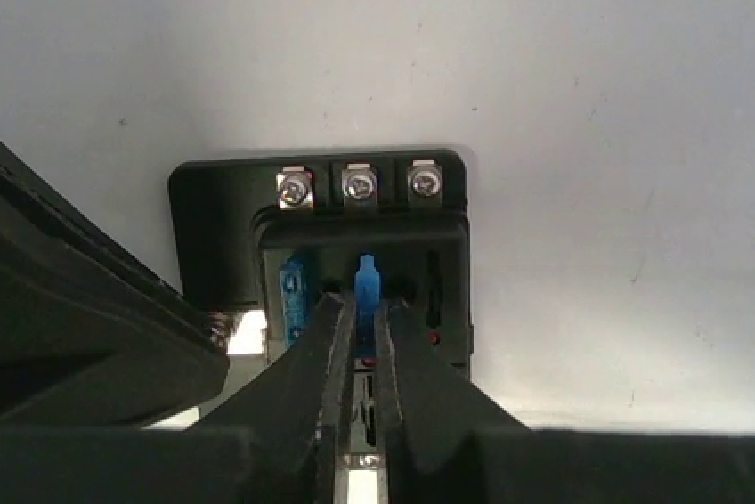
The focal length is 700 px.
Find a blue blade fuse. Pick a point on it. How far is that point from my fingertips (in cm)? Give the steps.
Where the fingertips would meet: at (350, 312), depth ≈ 14.9 cm
Blue blade fuse: at (365, 276), depth ≈ 15.5 cm
Ahead = object depth - fingertip depth = 15.5 - 14.9 = 0.6 cm
Right of the fingertips ≈ 0.3 cm
Down from the fingertips ≈ -0.7 cm
Total distance = √(ahead² + right² + down²) = √(0.6² + 0.3² + (-0.7)²) = 1.0 cm
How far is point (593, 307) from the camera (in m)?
0.18
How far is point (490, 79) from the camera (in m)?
0.16
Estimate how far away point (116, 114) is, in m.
0.16
